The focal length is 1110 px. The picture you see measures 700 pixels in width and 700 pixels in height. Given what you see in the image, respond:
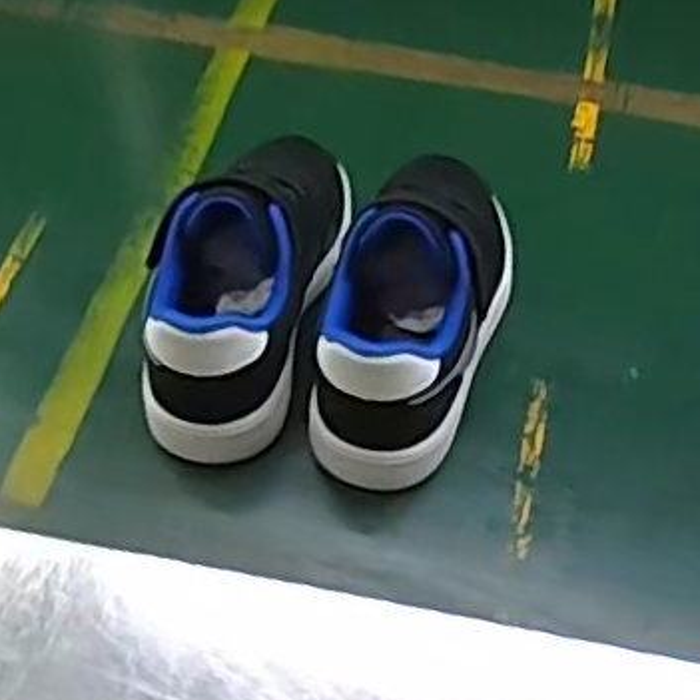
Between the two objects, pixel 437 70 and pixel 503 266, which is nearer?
pixel 503 266

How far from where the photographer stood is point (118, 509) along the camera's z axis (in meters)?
0.50

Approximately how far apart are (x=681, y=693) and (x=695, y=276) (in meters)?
0.25

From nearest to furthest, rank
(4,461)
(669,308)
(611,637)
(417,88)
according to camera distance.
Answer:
1. (611,637)
2. (4,461)
3. (669,308)
4. (417,88)

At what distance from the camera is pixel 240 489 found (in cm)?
51.3

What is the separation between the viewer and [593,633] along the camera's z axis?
45.3 cm

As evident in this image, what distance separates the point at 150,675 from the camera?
0.41 m

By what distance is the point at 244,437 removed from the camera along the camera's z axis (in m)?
0.50

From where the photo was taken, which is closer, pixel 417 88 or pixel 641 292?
pixel 641 292

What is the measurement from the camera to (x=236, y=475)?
0.52 meters

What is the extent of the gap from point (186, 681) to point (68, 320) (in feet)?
0.73

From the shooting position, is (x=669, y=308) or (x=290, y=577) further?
(x=669, y=308)

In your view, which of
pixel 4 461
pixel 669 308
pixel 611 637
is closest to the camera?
pixel 611 637

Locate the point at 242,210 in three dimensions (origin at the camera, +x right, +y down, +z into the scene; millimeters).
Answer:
(-46, -60, 488)

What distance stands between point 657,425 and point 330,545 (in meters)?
0.17

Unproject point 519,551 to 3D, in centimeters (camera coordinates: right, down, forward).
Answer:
(7.4, 8.8, 48.2)

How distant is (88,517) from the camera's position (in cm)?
49.5

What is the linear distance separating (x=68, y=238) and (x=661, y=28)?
41.7 cm

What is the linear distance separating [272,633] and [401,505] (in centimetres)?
9.7

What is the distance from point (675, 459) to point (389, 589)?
15.1 cm

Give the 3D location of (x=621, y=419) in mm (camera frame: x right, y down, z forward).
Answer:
(130, 34, 529)

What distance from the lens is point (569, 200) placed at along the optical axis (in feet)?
2.03

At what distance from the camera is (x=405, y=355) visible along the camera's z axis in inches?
17.99
